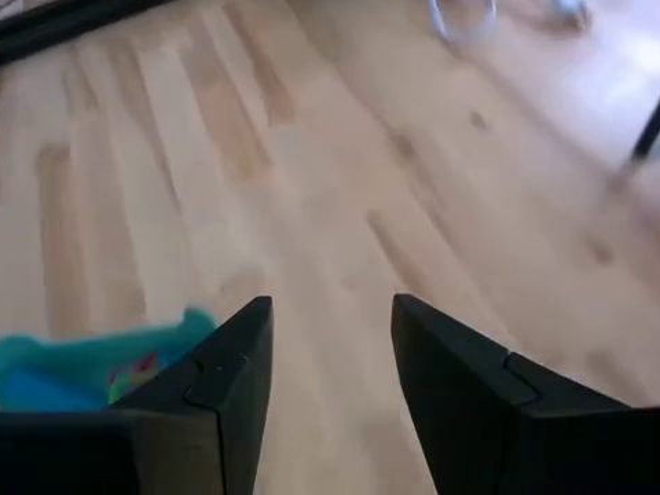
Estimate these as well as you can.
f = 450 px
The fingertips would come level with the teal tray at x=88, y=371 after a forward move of 14.8 cm.
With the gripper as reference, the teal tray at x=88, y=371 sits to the left.
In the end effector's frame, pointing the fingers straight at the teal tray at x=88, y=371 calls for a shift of 14.7 cm left and 12.5 cm down.
